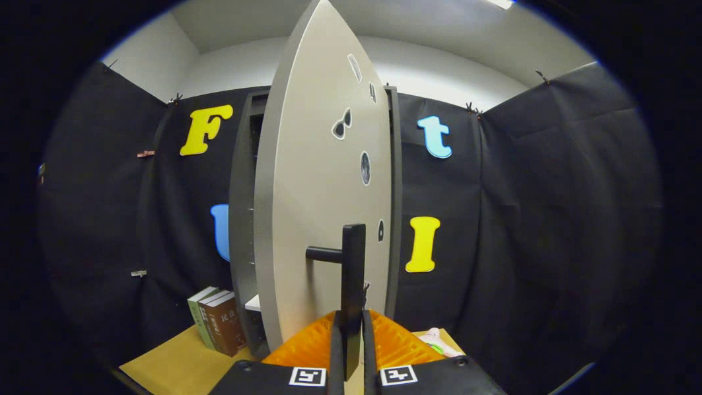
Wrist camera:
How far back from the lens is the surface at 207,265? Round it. 0.68 metres.
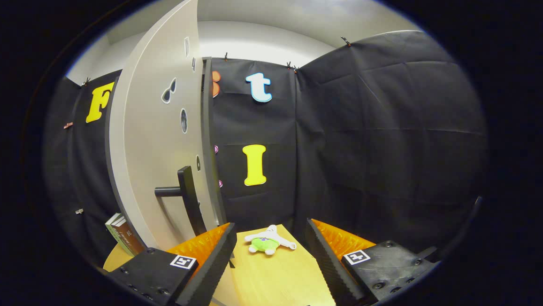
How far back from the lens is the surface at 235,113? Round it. 0.93 metres.
